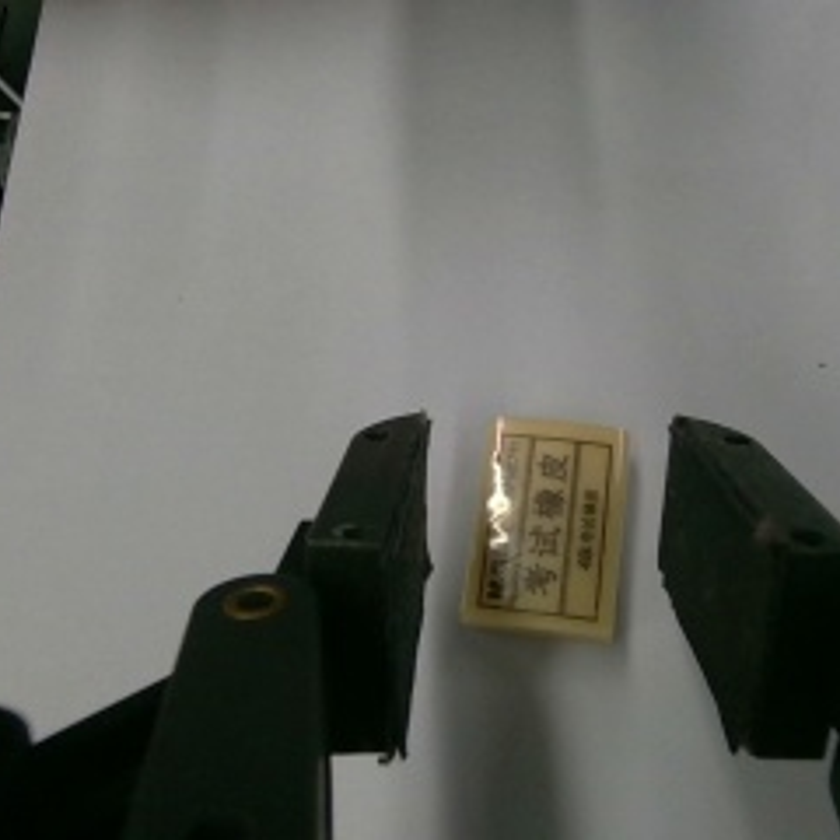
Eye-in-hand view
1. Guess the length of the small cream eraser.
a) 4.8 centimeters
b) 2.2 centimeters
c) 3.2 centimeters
c
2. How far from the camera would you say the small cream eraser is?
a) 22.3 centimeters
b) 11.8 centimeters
b
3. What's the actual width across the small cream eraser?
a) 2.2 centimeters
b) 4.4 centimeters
a
